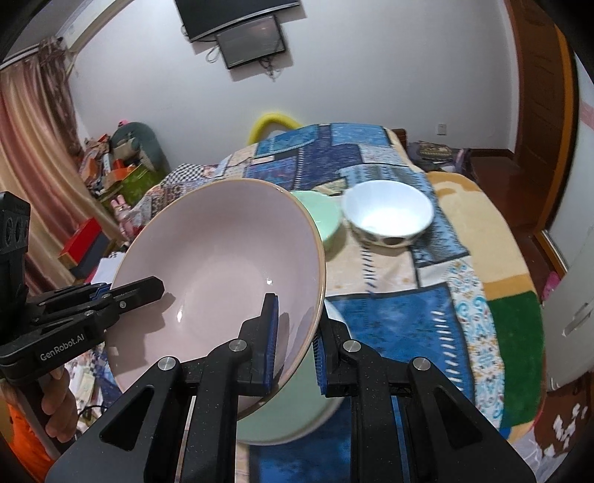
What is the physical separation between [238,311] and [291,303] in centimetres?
4.0

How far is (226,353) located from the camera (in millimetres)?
73

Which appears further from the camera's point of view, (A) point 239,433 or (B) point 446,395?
(A) point 239,433

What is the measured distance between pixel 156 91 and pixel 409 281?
6.206 feet

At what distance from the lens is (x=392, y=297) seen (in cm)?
26.0

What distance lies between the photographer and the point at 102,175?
126.4 centimetres

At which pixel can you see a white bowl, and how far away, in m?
(388,214), 0.369 m

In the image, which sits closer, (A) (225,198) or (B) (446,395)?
(B) (446,395)

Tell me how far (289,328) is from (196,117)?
1.728 m

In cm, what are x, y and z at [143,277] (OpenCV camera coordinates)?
(-11.5, 2.4, 15.3)

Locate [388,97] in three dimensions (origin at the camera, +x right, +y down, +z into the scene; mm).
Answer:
(666, -1014, 1207)

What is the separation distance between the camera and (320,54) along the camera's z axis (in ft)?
3.440

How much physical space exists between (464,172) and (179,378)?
1613mm

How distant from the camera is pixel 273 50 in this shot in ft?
3.267

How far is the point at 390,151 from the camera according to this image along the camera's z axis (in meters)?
0.600

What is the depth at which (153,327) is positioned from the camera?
0.453 ft

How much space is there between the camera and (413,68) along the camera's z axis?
1.016 metres

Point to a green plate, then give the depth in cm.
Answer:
(293, 412), 17.9 cm

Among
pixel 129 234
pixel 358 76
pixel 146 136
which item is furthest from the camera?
pixel 146 136
